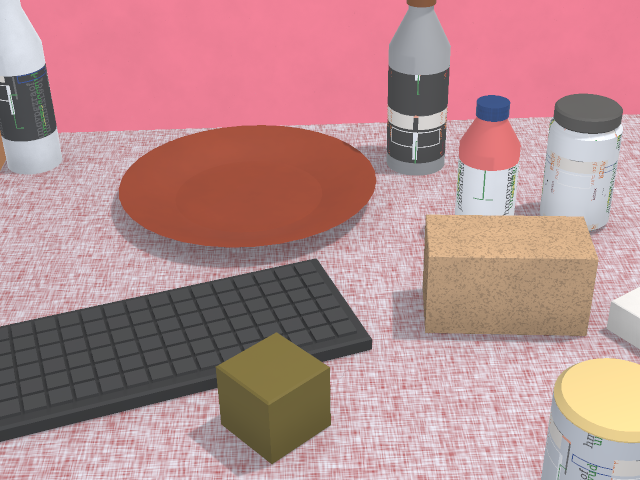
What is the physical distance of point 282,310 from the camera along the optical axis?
80.9cm

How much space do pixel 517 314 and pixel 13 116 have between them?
57.6cm

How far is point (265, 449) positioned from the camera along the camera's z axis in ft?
2.221

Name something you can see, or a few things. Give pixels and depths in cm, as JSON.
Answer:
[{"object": "bottle", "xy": [488, 161], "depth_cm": 87.1}, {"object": "plate", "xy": [247, 186], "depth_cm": 102.3}]

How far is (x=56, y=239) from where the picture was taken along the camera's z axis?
3.103ft

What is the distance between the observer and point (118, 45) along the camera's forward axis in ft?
3.893

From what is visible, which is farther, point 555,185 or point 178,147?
point 178,147

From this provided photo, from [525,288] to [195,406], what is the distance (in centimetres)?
27.8

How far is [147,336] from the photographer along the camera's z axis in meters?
0.784

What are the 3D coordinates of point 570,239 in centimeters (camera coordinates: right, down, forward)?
(20.3, 0.0, 78.3)

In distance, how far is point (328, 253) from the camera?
36.01 inches

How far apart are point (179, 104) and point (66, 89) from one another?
0.142 metres

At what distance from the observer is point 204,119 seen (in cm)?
124.2

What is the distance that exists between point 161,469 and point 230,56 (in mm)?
650

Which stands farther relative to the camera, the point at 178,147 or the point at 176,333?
the point at 178,147

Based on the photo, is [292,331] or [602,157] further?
[602,157]

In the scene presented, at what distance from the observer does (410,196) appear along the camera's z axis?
100.6 centimetres

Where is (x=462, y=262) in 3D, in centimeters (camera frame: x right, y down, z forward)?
(11.3, 1.8, 76.7)
